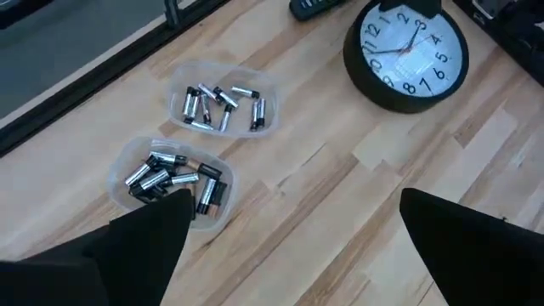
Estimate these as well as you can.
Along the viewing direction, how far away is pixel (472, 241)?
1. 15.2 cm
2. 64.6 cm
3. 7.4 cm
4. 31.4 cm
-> 3
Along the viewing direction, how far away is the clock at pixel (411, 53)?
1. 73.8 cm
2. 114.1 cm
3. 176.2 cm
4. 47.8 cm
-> 4
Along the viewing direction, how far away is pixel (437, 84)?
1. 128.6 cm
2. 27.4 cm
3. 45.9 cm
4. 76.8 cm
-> 3
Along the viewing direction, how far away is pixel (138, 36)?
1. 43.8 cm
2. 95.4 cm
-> 1
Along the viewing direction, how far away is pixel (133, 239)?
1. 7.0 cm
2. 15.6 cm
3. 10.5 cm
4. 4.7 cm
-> 1
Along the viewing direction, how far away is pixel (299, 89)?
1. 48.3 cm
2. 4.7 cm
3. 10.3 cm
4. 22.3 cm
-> 1
